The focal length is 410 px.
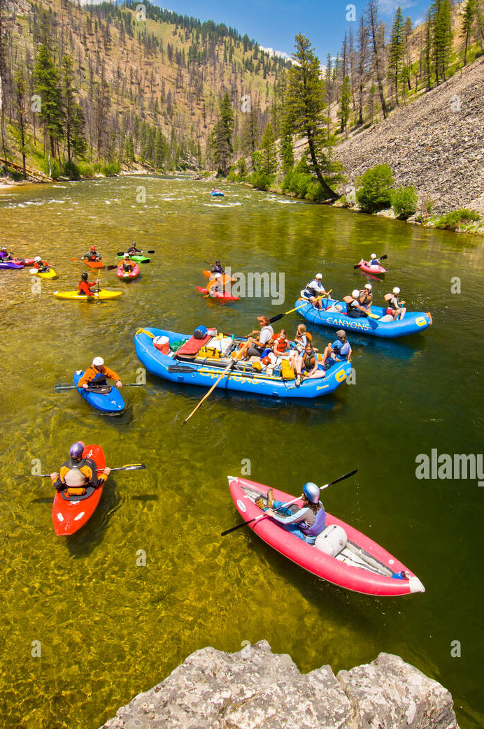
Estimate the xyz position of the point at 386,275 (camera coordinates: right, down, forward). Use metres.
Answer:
(8.54, -5.32, 23.67)

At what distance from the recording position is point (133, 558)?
790 cm

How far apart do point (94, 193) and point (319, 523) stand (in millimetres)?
56084

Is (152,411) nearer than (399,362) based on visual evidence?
Yes

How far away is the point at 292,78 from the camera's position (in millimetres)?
48866

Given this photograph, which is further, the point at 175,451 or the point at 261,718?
the point at 175,451

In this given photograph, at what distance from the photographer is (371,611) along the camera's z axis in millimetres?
7272

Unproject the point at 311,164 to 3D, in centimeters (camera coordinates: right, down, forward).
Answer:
(983, -2824, 5479)

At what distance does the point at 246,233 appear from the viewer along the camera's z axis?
34100 millimetres

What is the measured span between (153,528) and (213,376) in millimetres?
5403

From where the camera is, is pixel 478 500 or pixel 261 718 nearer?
pixel 261 718

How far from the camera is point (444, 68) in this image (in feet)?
198

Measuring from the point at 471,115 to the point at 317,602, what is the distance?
51.3 metres

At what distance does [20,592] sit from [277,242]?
28.0m

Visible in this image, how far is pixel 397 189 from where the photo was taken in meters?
42.0

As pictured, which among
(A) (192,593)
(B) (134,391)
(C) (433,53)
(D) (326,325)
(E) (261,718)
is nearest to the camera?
(E) (261,718)

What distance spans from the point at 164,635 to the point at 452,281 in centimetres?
2211

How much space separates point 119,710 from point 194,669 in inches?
36.3

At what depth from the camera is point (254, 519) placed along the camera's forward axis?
8204 millimetres

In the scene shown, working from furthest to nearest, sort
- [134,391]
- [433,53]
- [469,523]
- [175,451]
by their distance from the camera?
1. [433,53]
2. [134,391]
3. [175,451]
4. [469,523]

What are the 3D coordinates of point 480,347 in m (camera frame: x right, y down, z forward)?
(9.14, -0.73, 15.65)

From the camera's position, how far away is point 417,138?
46.1m

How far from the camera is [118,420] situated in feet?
37.6
